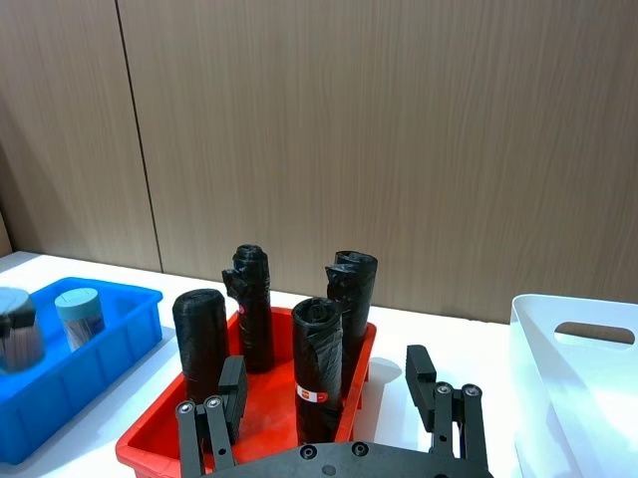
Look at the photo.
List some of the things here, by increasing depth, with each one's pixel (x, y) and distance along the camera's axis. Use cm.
black plastic bag roll: [317, 328]; 30.1 cm
black plastic bag roll: [199, 317]; 33.1 cm
red plastic tray: [150, 446]; 33.2 cm
blue plastic tray: [35, 402]; 37.3 cm
black plastic bag roll: [351, 278]; 40.7 cm
white plastic bin: [576, 403]; 43.5 cm
black plastic bag roll: [248, 281]; 44.0 cm

